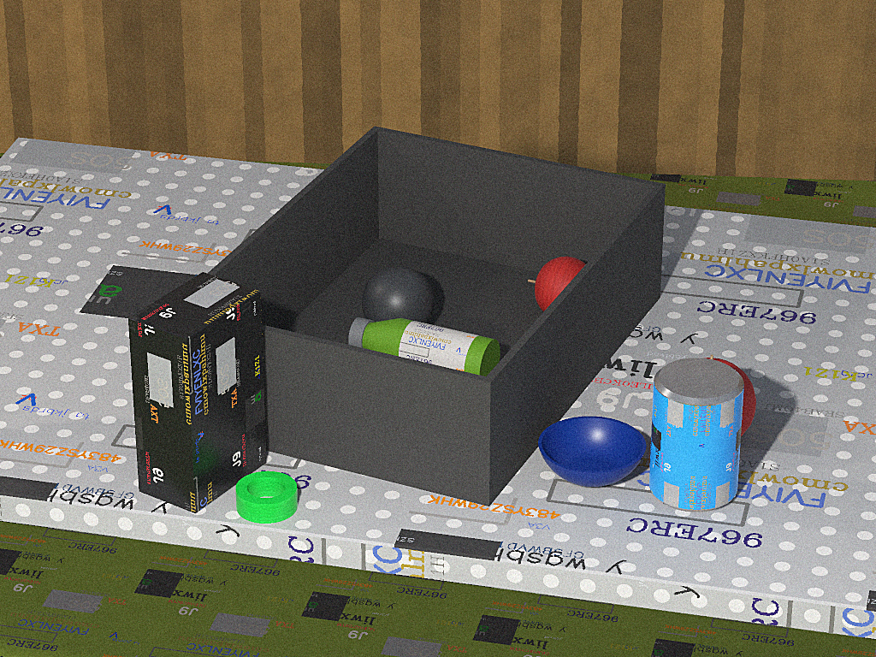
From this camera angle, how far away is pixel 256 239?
246.9cm

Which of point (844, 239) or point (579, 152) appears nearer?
point (844, 239)

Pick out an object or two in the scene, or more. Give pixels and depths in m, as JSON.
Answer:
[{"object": "bowl", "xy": [592, 450], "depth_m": 2.370}]

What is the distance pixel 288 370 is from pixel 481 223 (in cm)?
39.5

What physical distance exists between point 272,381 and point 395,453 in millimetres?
123

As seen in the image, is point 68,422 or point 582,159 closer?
point 68,422

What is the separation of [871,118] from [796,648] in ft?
4.773

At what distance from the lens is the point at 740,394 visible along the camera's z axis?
2260mm

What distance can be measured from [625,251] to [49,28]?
262.9 centimetres

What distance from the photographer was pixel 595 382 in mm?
2482

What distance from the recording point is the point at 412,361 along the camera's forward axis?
2.276 metres

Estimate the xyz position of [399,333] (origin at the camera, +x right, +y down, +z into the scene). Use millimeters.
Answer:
(-35, 4, 2471)

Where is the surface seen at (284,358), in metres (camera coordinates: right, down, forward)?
(-0.129, 0.025, 2.327)

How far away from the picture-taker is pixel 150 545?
12.937 ft

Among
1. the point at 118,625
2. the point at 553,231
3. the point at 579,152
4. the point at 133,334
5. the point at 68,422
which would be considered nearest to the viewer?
the point at 133,334

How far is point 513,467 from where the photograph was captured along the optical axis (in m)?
2.340

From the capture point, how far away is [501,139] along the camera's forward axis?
4978mm

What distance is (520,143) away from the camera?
196.05 inches
